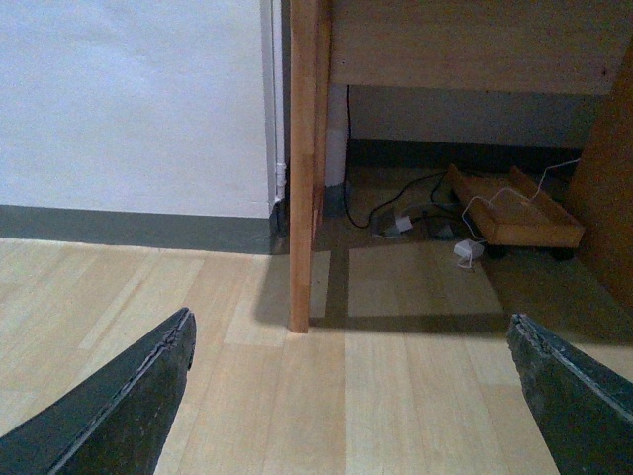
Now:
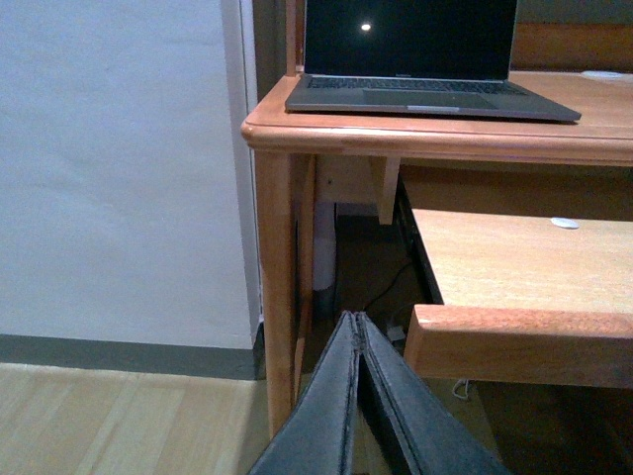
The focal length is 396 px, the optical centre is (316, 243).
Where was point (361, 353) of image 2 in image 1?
on the gripper
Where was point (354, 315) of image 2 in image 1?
on the gripper
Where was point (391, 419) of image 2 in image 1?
on the gripper
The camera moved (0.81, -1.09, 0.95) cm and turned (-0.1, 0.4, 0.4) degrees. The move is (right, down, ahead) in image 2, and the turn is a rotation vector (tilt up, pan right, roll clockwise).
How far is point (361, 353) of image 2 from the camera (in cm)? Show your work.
In image 1: it moves with the camera, so can't triangulate
Estimated depth ≈ 8.3 cm
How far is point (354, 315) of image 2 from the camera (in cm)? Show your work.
In image 1: it moves with the camera, so can't triangulate
Estimated depth ≈ 9.7 cm
